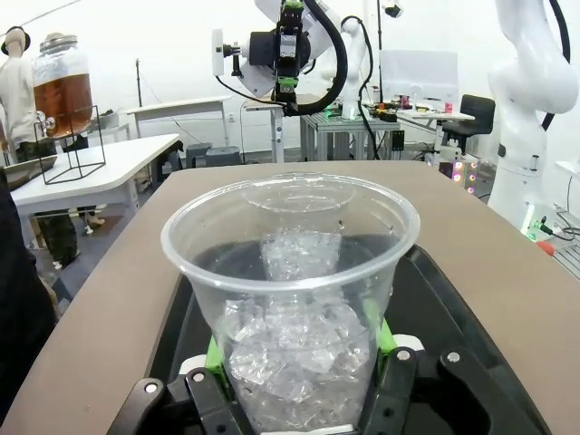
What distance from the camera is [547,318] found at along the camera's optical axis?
24.4cm

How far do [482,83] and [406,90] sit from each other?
1691 mm

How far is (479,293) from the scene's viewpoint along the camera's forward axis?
0.29m

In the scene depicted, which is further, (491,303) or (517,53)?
(517,53)

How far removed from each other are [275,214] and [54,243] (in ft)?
8.07

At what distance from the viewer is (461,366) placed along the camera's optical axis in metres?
0.09

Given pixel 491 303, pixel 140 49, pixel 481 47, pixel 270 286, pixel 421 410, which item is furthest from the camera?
pixel 140 49

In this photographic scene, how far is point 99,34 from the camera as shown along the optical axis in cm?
313.1

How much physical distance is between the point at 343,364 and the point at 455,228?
39.5 cm

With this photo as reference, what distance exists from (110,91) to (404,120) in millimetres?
3444

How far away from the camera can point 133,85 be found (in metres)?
3.44

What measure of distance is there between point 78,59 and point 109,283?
661mm

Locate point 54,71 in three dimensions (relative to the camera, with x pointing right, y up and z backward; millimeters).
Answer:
(-575, 370, -589)

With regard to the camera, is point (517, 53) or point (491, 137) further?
point (491, 137)

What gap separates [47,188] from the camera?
67.4 centimetres

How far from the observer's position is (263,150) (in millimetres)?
3616

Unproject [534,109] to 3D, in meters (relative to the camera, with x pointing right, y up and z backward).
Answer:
(0.484, 0.227, -0.497)

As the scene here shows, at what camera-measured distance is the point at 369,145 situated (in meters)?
2.31

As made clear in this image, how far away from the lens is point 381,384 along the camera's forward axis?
0.295 ft

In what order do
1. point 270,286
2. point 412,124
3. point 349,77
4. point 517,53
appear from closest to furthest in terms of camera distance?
point 270,286, point 517,53, point 349,77, point 412,124

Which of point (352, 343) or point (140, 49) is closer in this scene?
point (352, 343)

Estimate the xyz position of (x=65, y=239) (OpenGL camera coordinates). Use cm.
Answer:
(-162.1, -12.0, -197.7)

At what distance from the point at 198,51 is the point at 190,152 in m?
1.34
